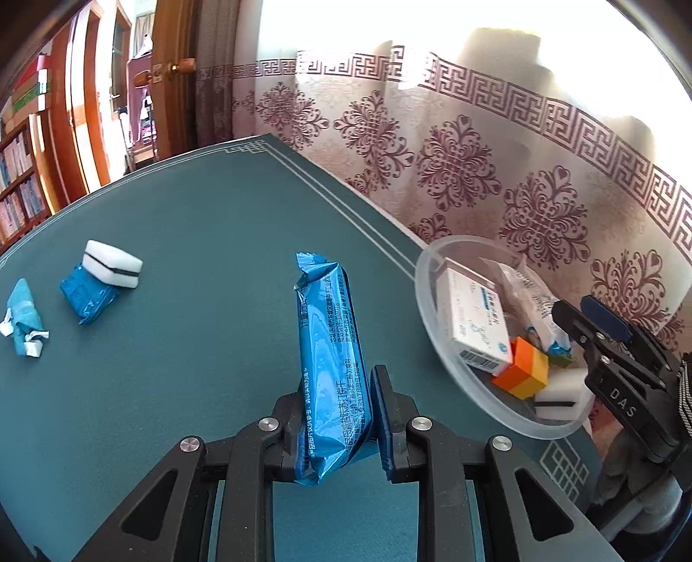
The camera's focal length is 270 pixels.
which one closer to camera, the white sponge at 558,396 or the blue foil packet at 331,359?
blue foil packet
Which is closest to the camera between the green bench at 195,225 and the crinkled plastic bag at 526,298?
crinkled plastic bag
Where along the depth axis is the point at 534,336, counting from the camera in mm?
185
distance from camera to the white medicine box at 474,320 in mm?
194
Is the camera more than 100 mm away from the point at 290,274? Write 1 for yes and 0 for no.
1
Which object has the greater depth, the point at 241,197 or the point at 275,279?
point at 241,197
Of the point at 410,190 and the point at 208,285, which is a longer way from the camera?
point at 410,190
